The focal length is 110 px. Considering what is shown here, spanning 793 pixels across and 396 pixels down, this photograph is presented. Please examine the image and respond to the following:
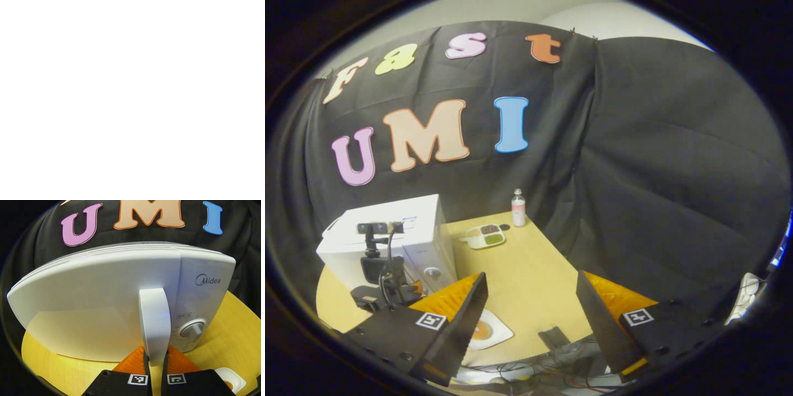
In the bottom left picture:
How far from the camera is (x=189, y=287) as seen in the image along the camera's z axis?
8.4 cm

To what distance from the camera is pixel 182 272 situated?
0.08 metres

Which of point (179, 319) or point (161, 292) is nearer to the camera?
point (161, 292)

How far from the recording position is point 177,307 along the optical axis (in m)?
0.10

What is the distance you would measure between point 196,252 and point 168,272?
0.105ft

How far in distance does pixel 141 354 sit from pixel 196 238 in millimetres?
608

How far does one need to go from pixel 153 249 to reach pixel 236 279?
791mm

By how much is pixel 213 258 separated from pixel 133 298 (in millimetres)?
83

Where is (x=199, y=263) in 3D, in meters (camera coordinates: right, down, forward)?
(0.056, -0.034, 0.070)

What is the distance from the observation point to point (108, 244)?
1.577 feet

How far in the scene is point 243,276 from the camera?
0.39 m

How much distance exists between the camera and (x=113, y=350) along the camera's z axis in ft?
0.51

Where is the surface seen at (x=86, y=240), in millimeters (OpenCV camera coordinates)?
(-271, -352, 475)

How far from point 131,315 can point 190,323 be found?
3.04 inches

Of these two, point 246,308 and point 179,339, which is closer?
point 179,339

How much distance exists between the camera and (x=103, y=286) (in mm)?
86

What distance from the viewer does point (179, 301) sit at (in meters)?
0.09

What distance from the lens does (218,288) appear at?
0.274ft

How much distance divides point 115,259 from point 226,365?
317 mm

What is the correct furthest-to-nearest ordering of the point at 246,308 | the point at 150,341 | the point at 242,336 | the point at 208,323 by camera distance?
the point at 246,308 → the point at 242,336 → the point at 208,323 → the point at 150,341

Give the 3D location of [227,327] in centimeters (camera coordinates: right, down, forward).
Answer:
(29.3, 10.6, 21.1)

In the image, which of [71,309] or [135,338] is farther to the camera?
[135,338]

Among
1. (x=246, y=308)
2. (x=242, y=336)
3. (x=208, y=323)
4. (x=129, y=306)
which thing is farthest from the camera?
(x=246, y=308)
